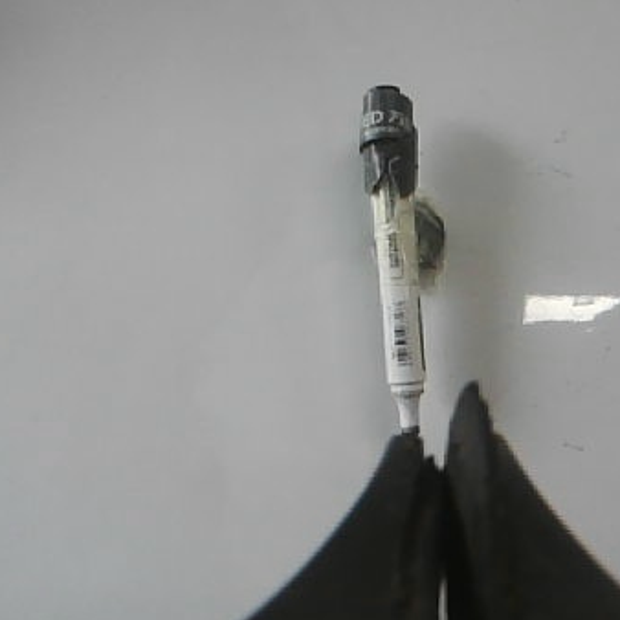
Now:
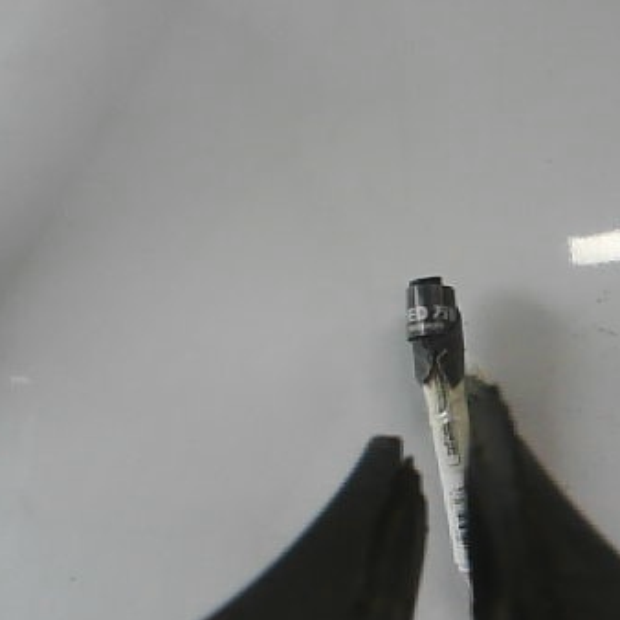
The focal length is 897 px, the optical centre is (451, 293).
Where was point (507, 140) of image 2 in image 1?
out of view
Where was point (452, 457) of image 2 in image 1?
[394, 269]
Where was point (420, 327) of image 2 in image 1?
[374, 131]
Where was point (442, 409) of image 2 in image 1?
[389, 219]
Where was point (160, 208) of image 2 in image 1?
[112, 13]
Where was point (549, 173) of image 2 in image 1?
[515, 11]
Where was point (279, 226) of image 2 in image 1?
[235, 42]
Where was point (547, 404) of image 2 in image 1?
[496, 241]
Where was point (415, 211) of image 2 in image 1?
[377, 38]
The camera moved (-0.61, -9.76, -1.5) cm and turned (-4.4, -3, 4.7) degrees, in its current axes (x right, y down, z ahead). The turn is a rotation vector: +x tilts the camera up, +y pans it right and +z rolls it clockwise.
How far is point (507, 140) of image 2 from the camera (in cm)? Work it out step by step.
Same point in image 1: out of view, so can't triangulate
Estimated depth ≈ 37.8 cm
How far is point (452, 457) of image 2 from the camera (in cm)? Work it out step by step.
Same point in image 1: (394, 269)
Lens distortion: small
Without the rotation = (394, 269) rotated by (4.4, 3, -4.7) degrees = (436, 203)
Shift in y = 203 − 457 = -254 px
Pixels from centre = 203 − 293 = -90 px
Depth = (focal length × move down − pixels from centre × move ahead) / shift = (897 × (-9.76) − (-90) × (-1.5)) / (-254) = (-8754.72 − 135) / (-254) = -8889.72 / (-254) = 35.0 cm
